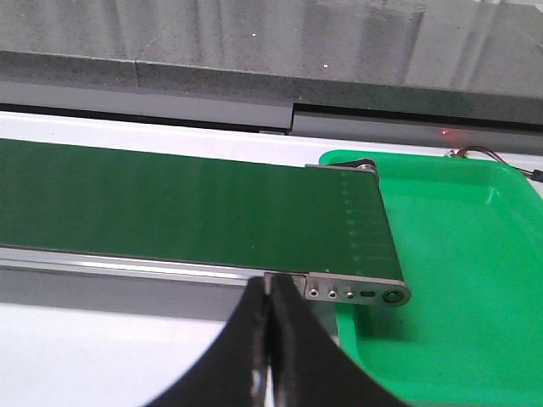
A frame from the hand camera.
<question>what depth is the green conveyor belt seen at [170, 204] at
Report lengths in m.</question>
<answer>0.378 m</answer>
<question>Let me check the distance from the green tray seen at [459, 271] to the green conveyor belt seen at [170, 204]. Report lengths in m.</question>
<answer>0.298 m</answer>
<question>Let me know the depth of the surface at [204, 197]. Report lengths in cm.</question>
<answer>38.9 cm</answer>
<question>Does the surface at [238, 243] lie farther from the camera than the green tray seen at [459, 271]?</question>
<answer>no</answer>
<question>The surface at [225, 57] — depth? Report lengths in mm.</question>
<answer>608 mm</answer>
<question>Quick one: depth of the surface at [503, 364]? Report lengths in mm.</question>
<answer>348 mm</answer>
